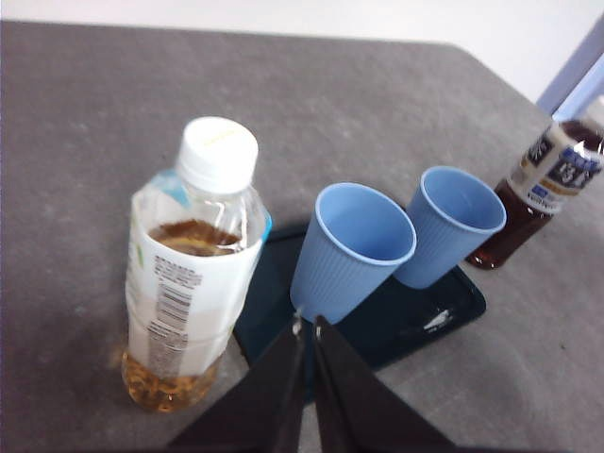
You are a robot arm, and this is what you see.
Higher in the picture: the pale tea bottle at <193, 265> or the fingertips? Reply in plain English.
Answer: In the picture, the pale tea bottle at <193, 265> appears higher than the fingertips.
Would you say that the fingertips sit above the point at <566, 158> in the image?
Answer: No.
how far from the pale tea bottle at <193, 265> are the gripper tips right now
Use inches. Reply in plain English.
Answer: Close to 3.1in.
